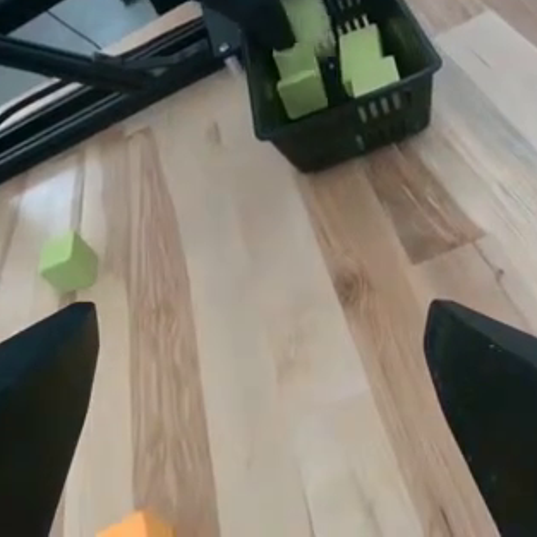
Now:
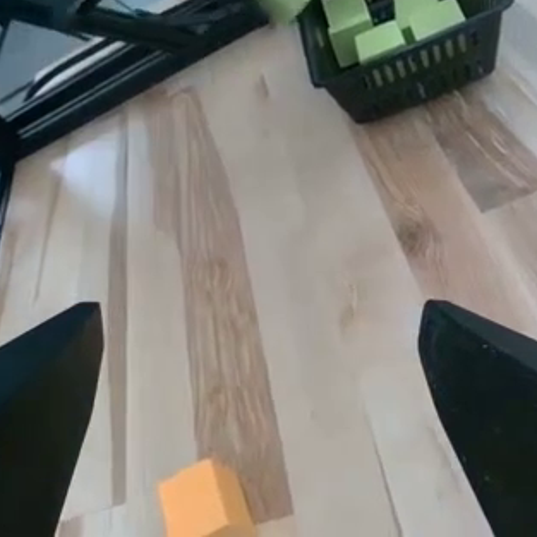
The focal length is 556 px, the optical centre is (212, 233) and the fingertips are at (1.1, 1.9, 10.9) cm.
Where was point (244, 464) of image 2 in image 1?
[179, 517]
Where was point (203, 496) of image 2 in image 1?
out of view
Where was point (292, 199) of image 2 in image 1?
[237, 246]
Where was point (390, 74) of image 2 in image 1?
[331, 128]
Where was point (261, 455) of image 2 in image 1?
[196, 508]
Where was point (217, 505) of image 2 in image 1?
out of view
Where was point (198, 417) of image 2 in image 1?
[137, 468]
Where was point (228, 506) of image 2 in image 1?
out of view
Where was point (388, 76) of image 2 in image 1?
[330, 129]
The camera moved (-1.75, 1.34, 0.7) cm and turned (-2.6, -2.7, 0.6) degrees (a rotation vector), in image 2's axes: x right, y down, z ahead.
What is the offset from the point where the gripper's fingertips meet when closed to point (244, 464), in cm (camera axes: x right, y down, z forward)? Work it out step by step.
In image 1: (179, 517)
Lens distortion: small
Corrected for the turn = (179, 517) rotated by (2.6, 2.7, -0.6) degrees = (208, 486)
Parallax in x = 208 − 244 = -36 px
Pixels from centre = 208 − 212 = -4 px
Depth = (focal length × move right − pixels from centre × move ahead) ÷ parallax = (556 × (-1.75) − (-4) × 0.7) ÷ (-36) = (-973 − (-2.8)) ÷ (-36) = -970.2 ÷ (-36) = 27.0 cm
Right of the camera = (x − centre x) × depth ÷ focal length = (244 − 212) × 27.0 ÷ 556 = 1.6 cm
Down from the camera = (y − centre y) × depth ÷ focal length = (464 − 233) × 27.0 ÷ 556 = 11.2 cm
Offset = (right, down, depth) − fingertips = (1.6, 11.2, 27.0) − (1.1, 1.9, 10.9) = (0.5, 9.3, 16.1) cm
Would the fingertips close on that exact spot? no
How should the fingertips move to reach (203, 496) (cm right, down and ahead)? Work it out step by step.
In image 1: out of view, so can't triangulate
Depth by eye ≈ 23.8 cm
Right of the camera = (x − centre x) × depth ÷ focal length = (203 − 212) × 23.8 ÷ 556 = -0.4 cm
Down from the camera = (y − centre y) × depth ÷ focal length = (496 − 233) × 23.8 ÷ 556 = 11.3 cm
Offset = (right, down, depth) − fingertips = (-0.4, 11.3, 23.8) − (1.1, 1.9, 10.9) = (-1.5, 9.4, 12.9) cm
Would the fingertips close on that exact spot? no
